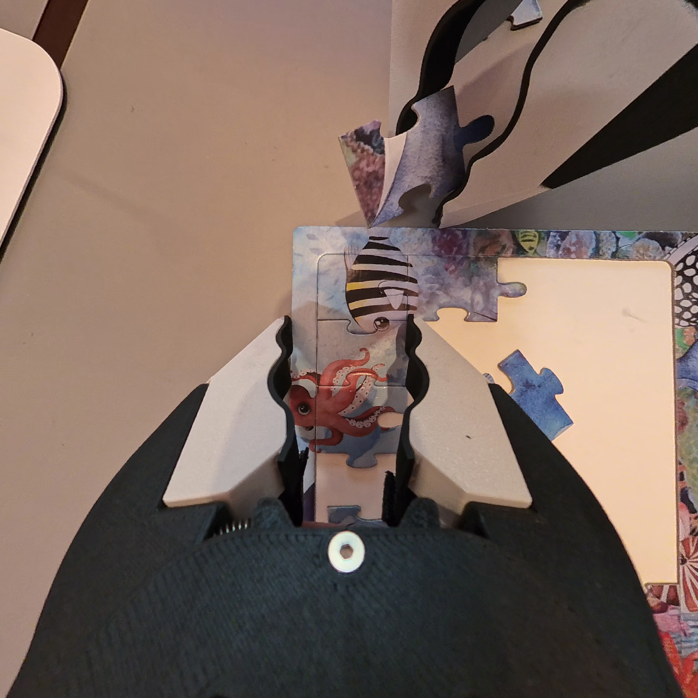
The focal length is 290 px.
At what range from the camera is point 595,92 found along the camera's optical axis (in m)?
0.069

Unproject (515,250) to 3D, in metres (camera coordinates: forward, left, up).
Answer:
(0.155, -0.088, 0.052)

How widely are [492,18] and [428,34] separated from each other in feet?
0.125

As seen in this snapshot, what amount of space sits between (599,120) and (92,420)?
228 mm

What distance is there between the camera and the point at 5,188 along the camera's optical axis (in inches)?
5.89

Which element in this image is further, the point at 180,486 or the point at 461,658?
the point at 180,486

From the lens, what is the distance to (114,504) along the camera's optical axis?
0.197ft

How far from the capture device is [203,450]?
2.78 inches

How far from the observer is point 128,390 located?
0.496 feet

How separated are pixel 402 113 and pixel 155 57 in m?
0.146

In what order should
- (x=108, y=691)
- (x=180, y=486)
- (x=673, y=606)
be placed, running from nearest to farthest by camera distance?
(x=108, y=691)
(x=180, y=486)
(x=673, y=606)

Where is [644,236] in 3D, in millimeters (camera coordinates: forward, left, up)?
(155, -157, 59)

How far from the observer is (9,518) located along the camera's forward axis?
14.8 centimetres

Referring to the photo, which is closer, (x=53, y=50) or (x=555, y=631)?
(x=555, y=631)

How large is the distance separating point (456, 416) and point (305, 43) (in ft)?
0.671

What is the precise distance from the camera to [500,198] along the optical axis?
10.5 cm

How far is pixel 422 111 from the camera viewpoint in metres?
0.108
